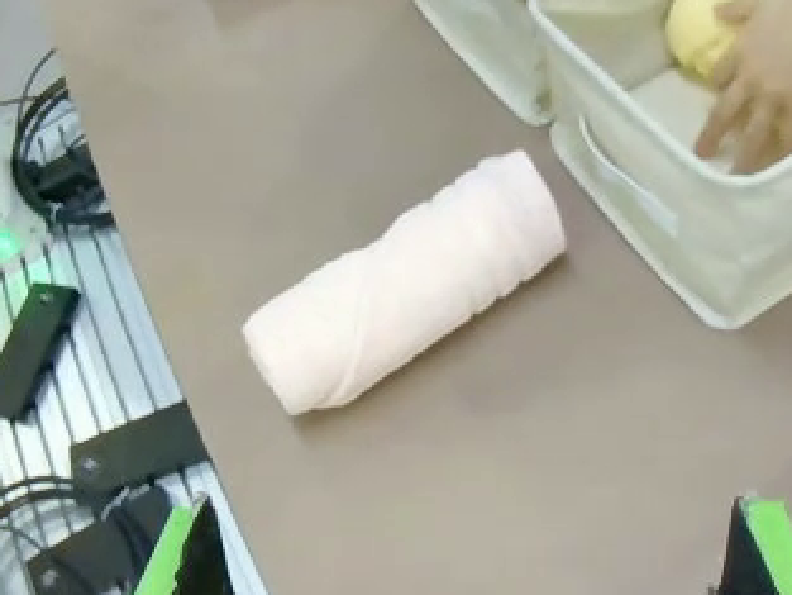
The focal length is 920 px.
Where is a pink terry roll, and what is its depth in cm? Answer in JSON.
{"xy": [340, 330], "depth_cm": 56.1}
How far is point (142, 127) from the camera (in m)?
0.799
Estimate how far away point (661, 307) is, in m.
0.601
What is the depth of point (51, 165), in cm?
97.2
